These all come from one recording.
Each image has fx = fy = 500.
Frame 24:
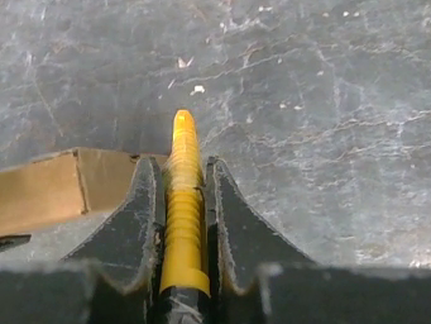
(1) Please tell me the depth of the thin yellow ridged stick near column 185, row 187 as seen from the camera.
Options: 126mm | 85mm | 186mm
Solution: 126mm
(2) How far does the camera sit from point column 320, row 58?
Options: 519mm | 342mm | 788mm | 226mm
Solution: 342mm
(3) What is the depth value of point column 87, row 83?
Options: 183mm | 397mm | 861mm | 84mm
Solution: 397mm
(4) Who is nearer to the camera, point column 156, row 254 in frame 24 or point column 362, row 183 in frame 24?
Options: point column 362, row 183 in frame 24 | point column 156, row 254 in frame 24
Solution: point column 156, row 254 in frame 24
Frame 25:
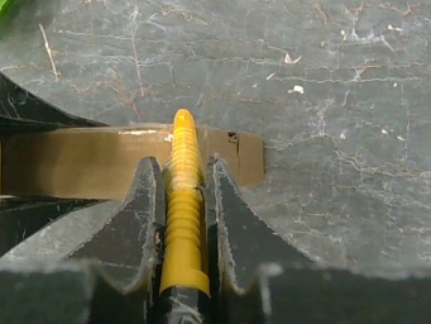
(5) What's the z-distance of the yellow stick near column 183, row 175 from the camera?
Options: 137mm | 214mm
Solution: 137mm
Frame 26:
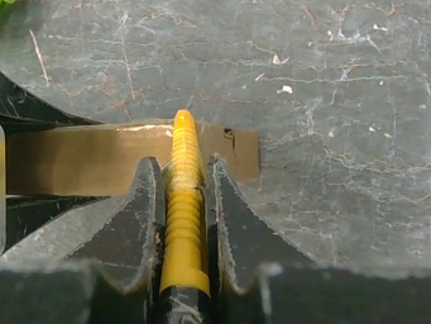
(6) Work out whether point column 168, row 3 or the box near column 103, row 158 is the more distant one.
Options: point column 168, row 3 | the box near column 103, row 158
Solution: point column 168, row 3
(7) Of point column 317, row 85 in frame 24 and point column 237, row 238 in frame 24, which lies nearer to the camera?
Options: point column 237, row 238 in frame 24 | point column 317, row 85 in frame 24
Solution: point column 237, row 238 in frame 24
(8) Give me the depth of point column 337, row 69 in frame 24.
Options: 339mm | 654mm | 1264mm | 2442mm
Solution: 339mm
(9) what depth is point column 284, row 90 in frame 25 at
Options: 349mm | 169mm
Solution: 349mm
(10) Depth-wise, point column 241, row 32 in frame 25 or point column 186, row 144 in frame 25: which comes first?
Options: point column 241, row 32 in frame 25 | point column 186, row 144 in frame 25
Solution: point column 186, row 144 in frame 25
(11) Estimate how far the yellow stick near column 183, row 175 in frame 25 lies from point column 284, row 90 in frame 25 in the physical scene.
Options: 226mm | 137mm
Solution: 226mm
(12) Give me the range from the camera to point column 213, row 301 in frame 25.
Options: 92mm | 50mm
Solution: 92mm
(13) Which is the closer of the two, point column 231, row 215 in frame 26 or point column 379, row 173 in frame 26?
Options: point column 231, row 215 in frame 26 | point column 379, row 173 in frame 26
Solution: point column 231, row 215 in frame 26
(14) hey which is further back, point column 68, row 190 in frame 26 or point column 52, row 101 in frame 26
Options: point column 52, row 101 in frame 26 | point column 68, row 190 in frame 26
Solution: point column 52, row 101 in frame 26
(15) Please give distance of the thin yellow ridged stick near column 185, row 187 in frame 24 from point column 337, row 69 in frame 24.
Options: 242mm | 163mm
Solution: 242mm
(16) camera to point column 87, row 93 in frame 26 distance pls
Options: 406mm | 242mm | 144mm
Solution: 406mm
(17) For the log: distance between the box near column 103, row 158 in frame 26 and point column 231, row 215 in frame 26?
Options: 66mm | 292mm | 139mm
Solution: 139mm
